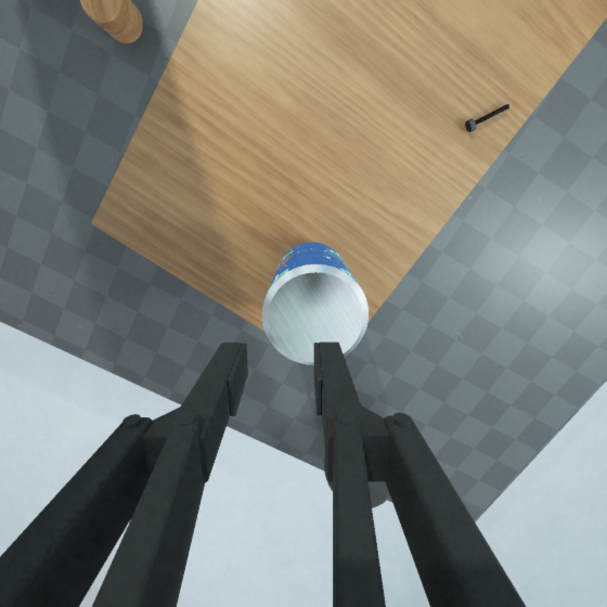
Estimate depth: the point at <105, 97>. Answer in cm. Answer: Depth: 27.7 cm.
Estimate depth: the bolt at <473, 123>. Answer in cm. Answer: Depth: 27.3 cm.
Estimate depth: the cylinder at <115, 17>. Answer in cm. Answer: Depth: 23.4 cm.
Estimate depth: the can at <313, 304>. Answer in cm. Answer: Depth: 20.0 cm.
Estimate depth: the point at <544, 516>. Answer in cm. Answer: Depth: 141.2 cm.
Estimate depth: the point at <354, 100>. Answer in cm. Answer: Depth: 27.7 cm.
